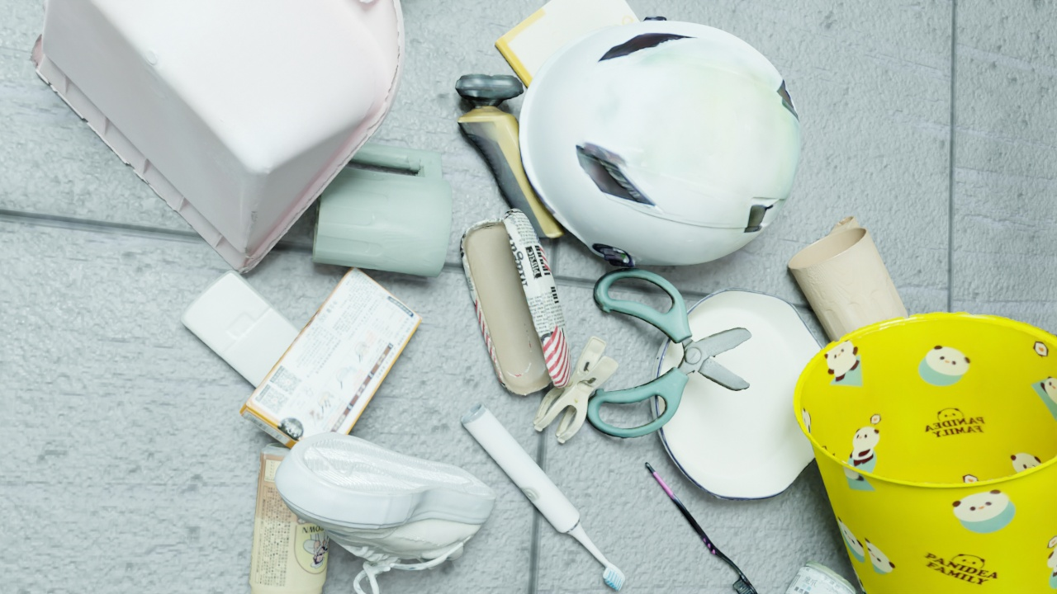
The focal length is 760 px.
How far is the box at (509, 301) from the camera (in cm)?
66.4
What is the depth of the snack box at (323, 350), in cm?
60.6
